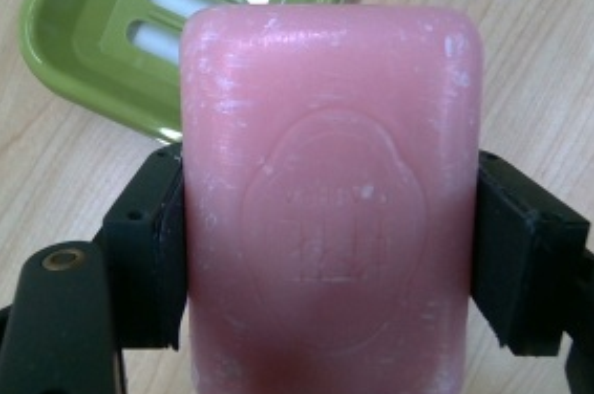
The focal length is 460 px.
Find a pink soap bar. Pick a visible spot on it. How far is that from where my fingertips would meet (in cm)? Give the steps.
Where the fingertips would meet: at (315, 178), depth: about 11.2 cm
Pink soap bar: at (332, 91), depth: about 6.7 cm
Ahead = object depth - fingertip depth = 6.7 - 11.2 = -4.5 cm
Right of the fingertips: about -0.1 cm
Down from the fingertips: about -1.4 cm
Straight-line distance = sqrt(ahead^2 + right^2 + down^2) = sqrt((-4.5)^2 + (-0.1)^2 + (-1.4)^2) = 4.7 cm
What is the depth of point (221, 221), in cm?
7.1
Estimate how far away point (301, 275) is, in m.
0.071
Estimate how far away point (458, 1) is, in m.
0.177
